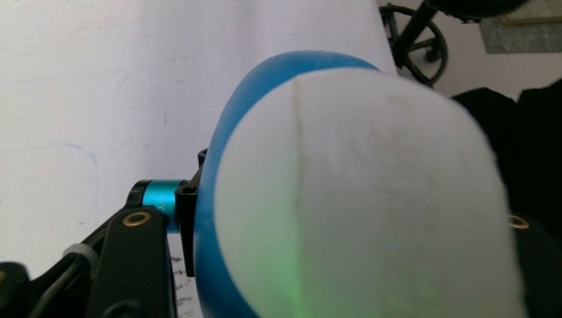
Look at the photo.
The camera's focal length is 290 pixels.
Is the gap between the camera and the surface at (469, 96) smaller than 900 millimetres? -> yes
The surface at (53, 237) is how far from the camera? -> About 242 millimetres from the camera.
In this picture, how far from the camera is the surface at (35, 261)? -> 236 millimetres, roughly.
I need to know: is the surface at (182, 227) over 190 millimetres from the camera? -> no
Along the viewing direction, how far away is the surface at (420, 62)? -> 1017 millimetres.
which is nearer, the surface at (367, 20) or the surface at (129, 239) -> The nearer one is the surface at (129, 239).
